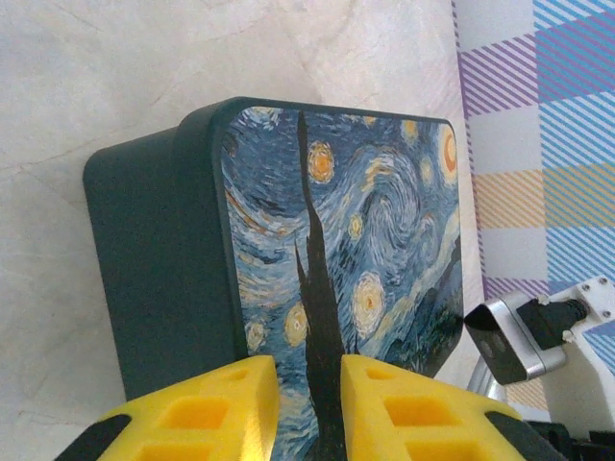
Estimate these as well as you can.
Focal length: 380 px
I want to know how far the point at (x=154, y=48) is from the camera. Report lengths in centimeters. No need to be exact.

That's 15 centimeters.

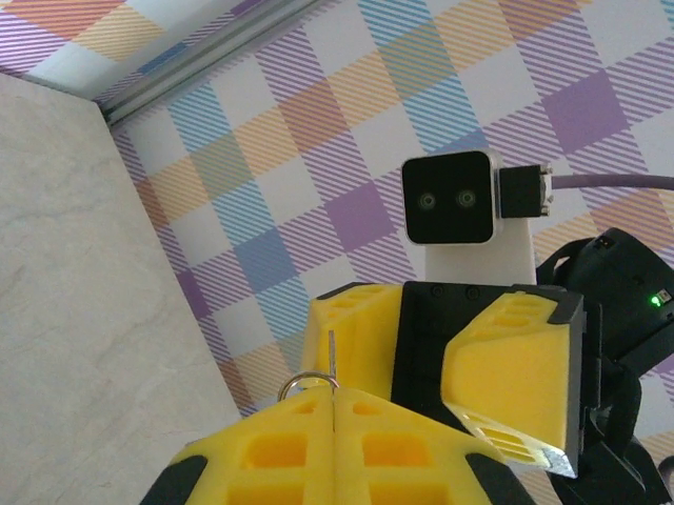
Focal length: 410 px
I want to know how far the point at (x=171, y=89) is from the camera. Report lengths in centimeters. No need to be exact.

That's 68 centimeters.

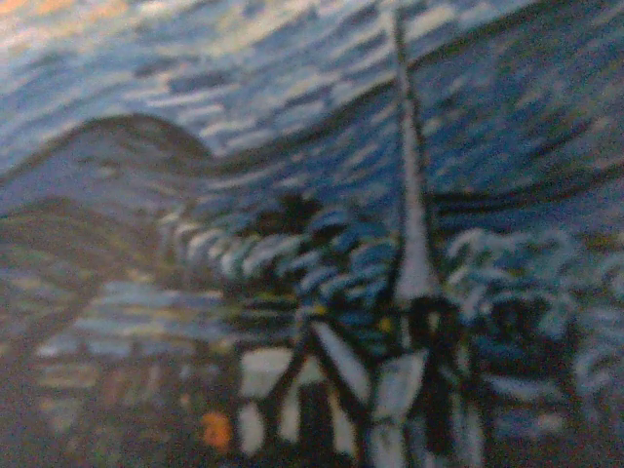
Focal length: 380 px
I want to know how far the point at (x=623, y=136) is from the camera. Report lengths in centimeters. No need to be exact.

That's 10 centimeters.

